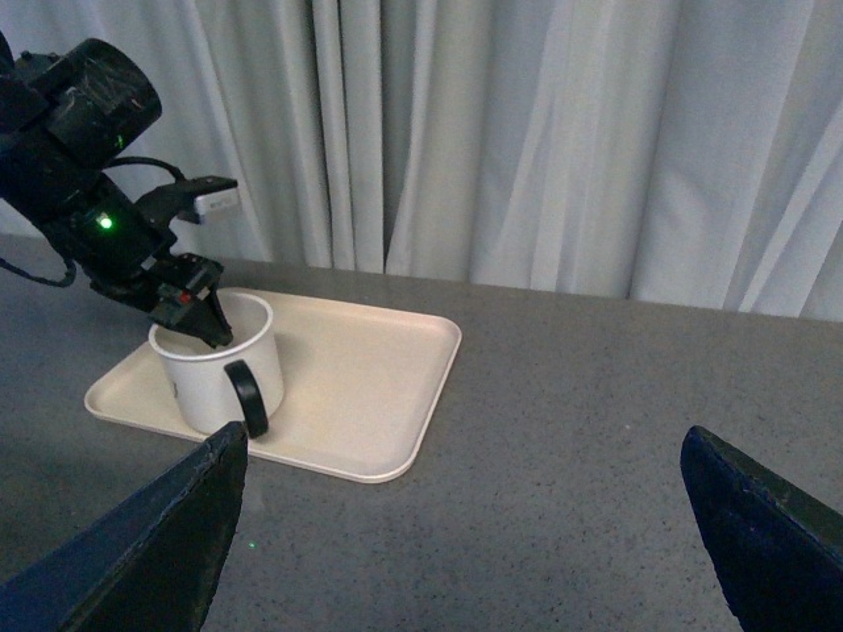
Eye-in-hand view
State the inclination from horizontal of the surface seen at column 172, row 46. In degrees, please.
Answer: 88
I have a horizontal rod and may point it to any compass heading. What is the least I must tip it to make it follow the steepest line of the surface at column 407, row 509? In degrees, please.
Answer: 0
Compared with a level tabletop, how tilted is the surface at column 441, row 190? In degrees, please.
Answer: 84
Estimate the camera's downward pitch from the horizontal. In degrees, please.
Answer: 31
